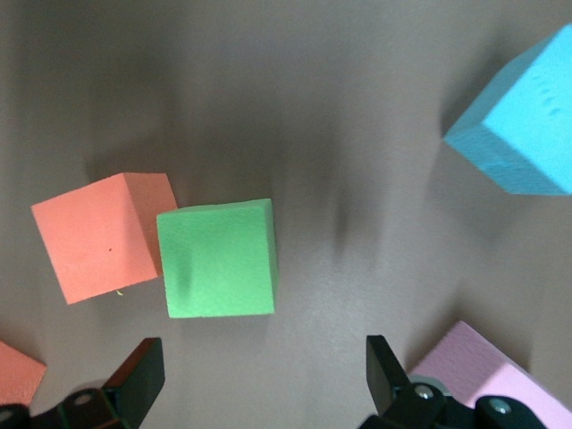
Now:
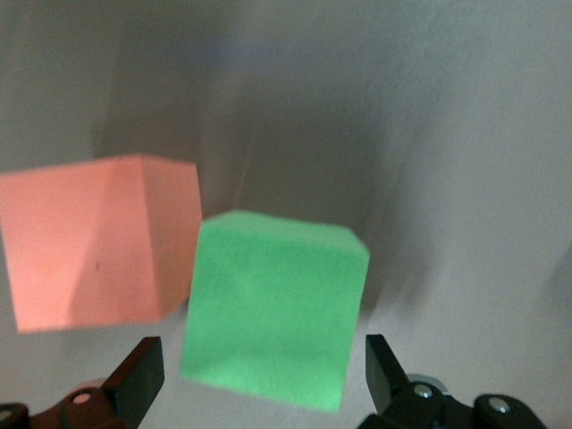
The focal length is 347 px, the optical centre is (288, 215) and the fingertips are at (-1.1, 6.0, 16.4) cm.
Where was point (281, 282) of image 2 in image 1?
[216, 238]
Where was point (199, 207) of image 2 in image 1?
[174, 201]
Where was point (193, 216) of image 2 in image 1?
[169, 207]
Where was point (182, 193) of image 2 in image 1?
[158, 192]
